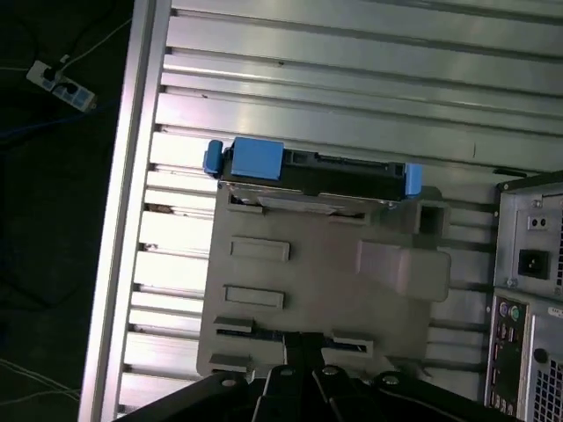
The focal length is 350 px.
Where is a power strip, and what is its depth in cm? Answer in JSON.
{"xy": [83, 100], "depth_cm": 116.7}
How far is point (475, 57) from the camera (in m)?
0.349
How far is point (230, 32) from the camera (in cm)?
35.1
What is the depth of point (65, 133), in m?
1.179
